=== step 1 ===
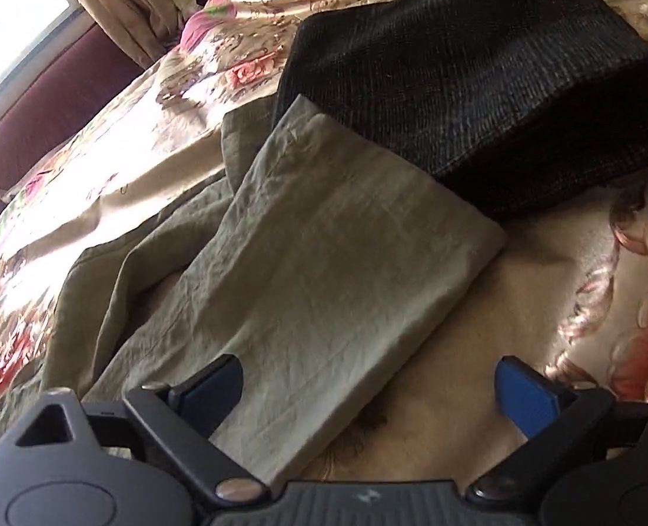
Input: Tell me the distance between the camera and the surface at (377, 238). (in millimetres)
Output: 184
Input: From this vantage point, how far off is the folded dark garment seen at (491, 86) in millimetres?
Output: 185
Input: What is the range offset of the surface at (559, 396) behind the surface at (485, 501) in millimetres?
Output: 30
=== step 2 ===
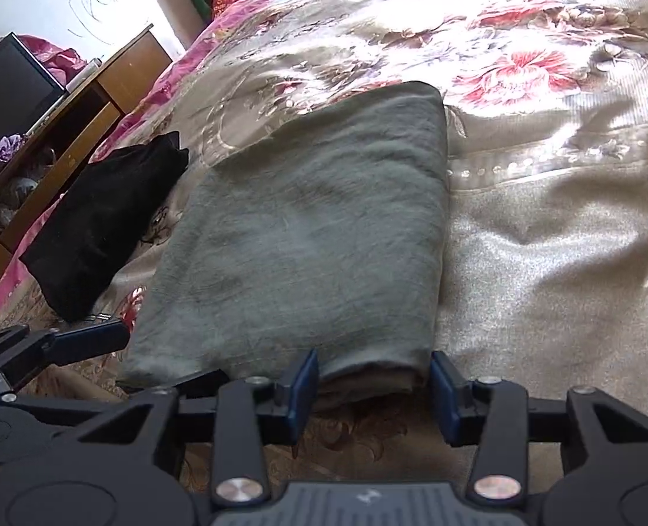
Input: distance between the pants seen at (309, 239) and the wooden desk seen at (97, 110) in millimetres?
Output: 1555
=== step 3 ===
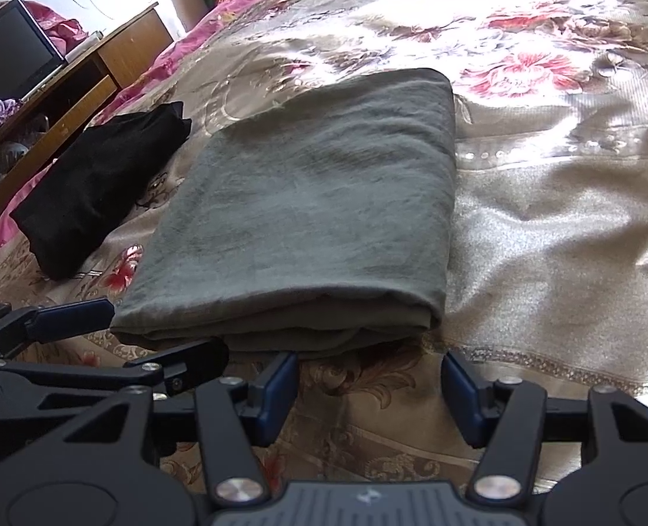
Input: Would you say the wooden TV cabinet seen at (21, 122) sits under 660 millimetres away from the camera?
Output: no
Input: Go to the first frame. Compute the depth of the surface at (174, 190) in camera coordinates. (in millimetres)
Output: 406
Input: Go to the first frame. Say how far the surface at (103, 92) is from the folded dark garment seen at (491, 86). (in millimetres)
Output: 2128
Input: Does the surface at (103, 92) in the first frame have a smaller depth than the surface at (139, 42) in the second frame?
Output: no
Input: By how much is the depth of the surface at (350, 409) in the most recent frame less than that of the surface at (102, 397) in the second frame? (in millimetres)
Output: 126
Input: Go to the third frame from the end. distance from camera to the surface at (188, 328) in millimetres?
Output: 223
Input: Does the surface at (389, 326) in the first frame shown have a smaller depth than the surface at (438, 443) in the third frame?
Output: no
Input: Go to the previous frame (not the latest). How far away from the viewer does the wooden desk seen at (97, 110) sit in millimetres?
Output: 1415
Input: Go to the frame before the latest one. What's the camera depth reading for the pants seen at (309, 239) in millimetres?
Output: 233
